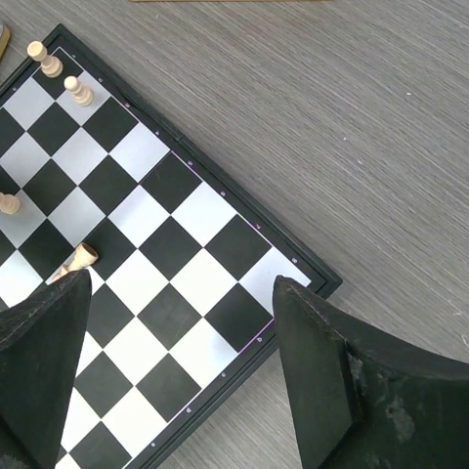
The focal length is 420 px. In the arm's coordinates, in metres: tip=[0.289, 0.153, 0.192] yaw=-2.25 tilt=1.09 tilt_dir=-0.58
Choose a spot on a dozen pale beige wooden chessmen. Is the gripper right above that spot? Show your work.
Dozen pale beige wooden chessmen: at (85, 258)
Spot straight below the gripper: (224, 301)
Error right in the image ≈ -0.102 m
Error up in the image ≈ 0.031 m
Image right, in the arm's axes = (cos(yaw), sin(yaw)) = (cos(-2.25), sin(-2.25)) = (-0.628, -0.778)
Image up, in the arm's axes = (-sin(yaw), cos(yaw)) = (0.778, -0.628)
Move = error right × image right + error up × image up = -0.102 × (-0.628, -0.778) + 0.031 × (0.778, -0.628) = (0.088, 0.060) m
Target = tip + move = (0.289, 0.153) + (0.088, 0.060) = (0.377, 0.213) m
Distance to move = √(0.088² + 0.060²) = 0.107 m
Lined up (within 0.02 m)? 0.107 ≥ 0.02, so no
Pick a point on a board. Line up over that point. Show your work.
Board: at (119, 190)
Spot straight below the gripper: (224, 301)
Error right in the image ≈ -0.081 m
Error up in the image ≈ 0.086 m
Image right, in the arm's axes = (cos(yaw), sin(yaw)) = (cos(-2.25), sin(-2.25)) = (-0.628, -0.778)
Image up, in the arm's axes = (-sin(yaw), cos(yaw)) = (0.778, -0.628)
Move = error right × image right + error up × image up = -0.081 × (-0.628, -0.778) + 0.086 × (0.778, -0.628) = (0.118, 0.009) m
Target = tip + move = (0.289, 0.153) + (0.118, 0.009) = (0.407, 0.162) m
Distance to move = √(0.118² + 0.009²) = 0.118 m
Already lined up (within 0.02 m)? 0.118 ≥ 0.02, so no
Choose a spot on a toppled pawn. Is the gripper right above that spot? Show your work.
Toppled pawn: at (7, 202)
Spot straight below the gripper: (224, 301)
Error right in the image ≈ -0.170 m
Error up in the image ≈ 0.077 m
Image right, in the arm's axes = (cos(yaw), sin(yaw)) = (cos(-2.25), sin(-2.25)) = (-0.628, -0.778)
Image up, in the arm's axes = (-sin(yaw), cos(yaw)) = (0.778, -0.628)
Move = error right × image right + error up × image up = -0.170 × (-0.628, -0.778) + 0.077 × (0.778, -0.628) = (0.167, 0.084) m
Target = tip + move = (0.289, 0.153) + (0.167, 0.084) = (0.456, 0.237) m
Distance to move = √(0.167² + 0.084²) = 0.187 m
Lined up (within 0.02 m)? 0.187 ≥ 0.02, so no
